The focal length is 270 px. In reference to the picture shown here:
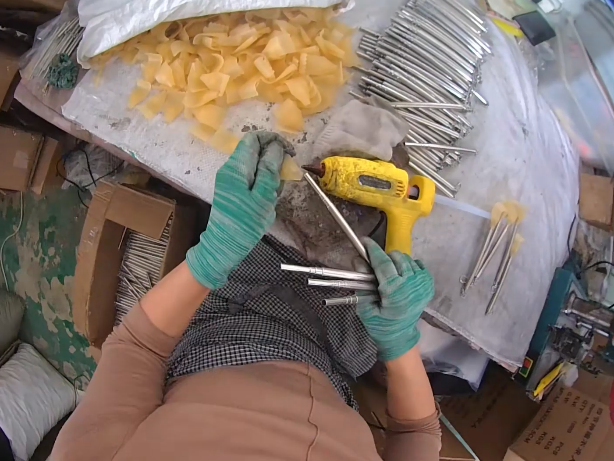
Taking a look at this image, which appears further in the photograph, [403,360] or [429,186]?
[429,186]

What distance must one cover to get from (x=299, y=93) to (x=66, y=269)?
1134 millimetres

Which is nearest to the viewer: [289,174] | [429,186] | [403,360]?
[289,174]

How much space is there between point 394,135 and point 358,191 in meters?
0.09

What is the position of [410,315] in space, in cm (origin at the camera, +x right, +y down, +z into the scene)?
(10.9, 8.5, 25.6)

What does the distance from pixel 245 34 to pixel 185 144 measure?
0.563ft

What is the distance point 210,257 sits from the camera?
0.781ft

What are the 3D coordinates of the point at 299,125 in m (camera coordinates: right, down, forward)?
(-0.008, -0.137, 0.335)

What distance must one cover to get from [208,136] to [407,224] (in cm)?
27.4

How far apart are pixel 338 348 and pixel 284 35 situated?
0.48 metres

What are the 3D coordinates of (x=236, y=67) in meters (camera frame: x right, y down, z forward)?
(-0.083, -0.211, 0.294)

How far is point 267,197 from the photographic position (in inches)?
9.24

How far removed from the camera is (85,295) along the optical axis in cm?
52.3

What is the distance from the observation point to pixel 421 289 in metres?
0.26

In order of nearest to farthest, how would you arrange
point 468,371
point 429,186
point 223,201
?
point 223,201 → point 429,186 → point 468,371

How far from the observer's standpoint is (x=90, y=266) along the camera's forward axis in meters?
0.52

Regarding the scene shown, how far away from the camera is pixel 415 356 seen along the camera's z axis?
294 millimetres

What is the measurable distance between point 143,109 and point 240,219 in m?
0.25

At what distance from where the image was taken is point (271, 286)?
415mm

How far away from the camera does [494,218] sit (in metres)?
0.38

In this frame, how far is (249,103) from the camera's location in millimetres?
329

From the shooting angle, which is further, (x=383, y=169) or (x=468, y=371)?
(x=468, y=371)

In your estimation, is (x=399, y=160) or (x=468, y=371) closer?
(x=399, y=160)
